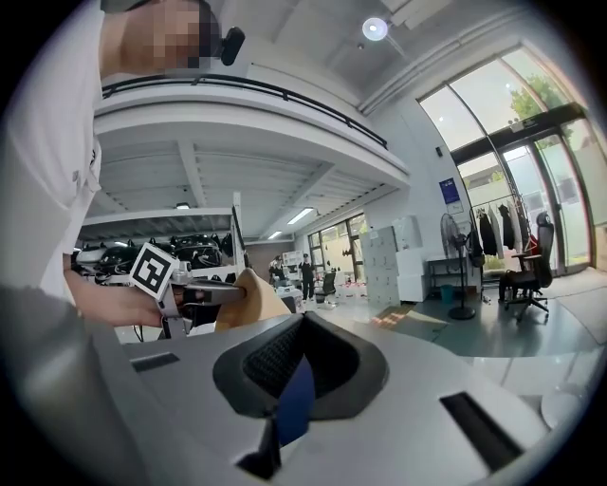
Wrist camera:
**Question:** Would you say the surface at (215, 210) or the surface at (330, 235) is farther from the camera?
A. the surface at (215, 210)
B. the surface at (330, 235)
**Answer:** B. the surface at (330, 235)

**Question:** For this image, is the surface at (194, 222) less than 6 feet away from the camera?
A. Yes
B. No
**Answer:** A. Yes

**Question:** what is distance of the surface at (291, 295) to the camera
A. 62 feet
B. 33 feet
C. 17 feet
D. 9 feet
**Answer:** D. 9 feet

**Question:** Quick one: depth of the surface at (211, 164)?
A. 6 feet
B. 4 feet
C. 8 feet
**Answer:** A. 6 feet

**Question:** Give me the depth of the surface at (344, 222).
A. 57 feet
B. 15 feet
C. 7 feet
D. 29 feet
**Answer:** B. 15 feet

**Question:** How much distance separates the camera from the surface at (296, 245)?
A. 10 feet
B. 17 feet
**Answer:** B. 17 feet

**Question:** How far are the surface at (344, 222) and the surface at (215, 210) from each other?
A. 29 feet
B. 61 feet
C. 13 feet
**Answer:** C. 13 feet

